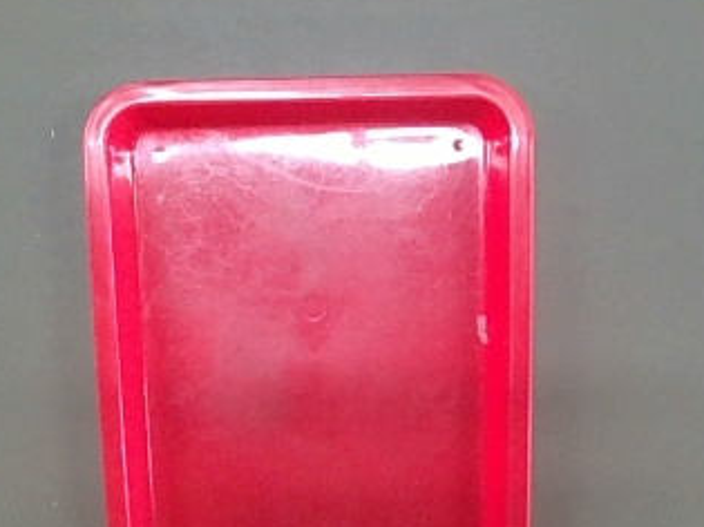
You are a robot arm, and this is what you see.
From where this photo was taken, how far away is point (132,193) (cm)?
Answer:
54.2
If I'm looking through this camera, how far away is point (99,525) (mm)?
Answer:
553
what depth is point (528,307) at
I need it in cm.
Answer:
53.5
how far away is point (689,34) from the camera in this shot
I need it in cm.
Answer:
55.1
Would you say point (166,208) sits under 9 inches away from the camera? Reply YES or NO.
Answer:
NO
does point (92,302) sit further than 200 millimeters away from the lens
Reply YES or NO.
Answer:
YES
